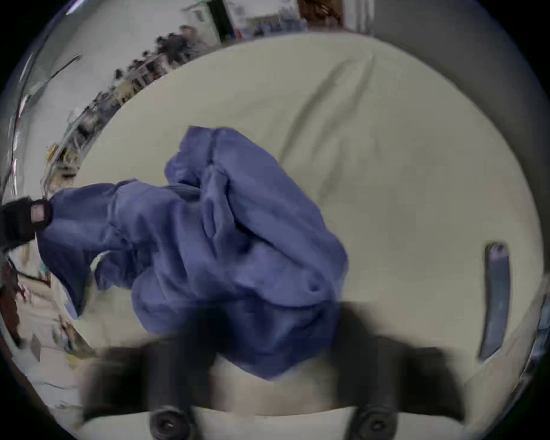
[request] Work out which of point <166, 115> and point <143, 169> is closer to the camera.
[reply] Point <143, 169>.
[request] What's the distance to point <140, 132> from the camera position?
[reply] Around 0.315 m.
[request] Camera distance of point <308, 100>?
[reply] Around 0.224 m.
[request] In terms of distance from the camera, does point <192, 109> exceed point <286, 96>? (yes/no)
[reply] Yes.
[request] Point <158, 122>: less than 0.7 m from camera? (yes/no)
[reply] Yes.
